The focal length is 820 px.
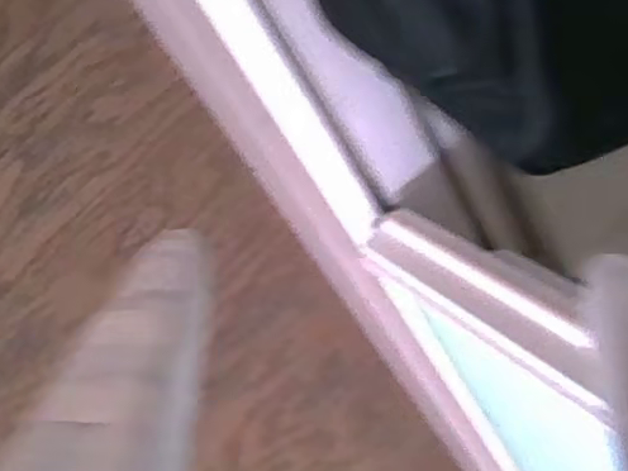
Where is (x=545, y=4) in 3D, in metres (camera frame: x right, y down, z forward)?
(0.073, -0.072, 0.262)

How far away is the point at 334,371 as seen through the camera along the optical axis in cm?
51.7

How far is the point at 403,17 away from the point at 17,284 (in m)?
0.24

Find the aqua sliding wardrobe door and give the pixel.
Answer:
(560, 462)

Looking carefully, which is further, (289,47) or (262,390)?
(262,390)

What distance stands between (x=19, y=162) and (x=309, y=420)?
0.810 ft

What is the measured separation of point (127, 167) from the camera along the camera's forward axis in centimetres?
40.7

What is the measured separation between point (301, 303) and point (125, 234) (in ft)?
0.39

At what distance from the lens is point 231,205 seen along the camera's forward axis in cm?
44.2

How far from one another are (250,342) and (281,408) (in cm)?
5.8

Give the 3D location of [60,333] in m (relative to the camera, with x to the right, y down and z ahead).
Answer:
(-0.132, 0.051, 0.420)

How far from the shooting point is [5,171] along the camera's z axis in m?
0.38

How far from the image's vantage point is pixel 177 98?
0.41m

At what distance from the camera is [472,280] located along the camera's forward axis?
0.34m

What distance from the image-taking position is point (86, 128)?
0.39 meters

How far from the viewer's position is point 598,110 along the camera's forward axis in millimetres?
288
